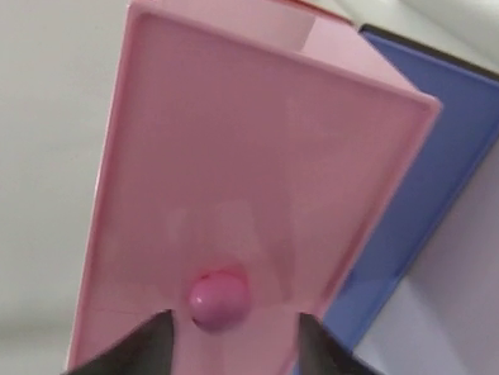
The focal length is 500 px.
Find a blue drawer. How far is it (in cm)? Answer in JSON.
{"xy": [419, 202], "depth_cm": 24.4}
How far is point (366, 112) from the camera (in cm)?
12.1
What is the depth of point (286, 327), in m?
0.166
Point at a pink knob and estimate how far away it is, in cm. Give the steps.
Pixel: (218, 297)
Endpoints: (189, 306), (250, 296)
Apparent size = √((250 − 189)² + (306 − 296)²) = 62 px
Real size ≈ 1.9 cm
Depth = focal length × real size ÷ apparent size = 500 × 1.9 ÷ 62 = 15.3 cm
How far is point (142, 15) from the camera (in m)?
0.104
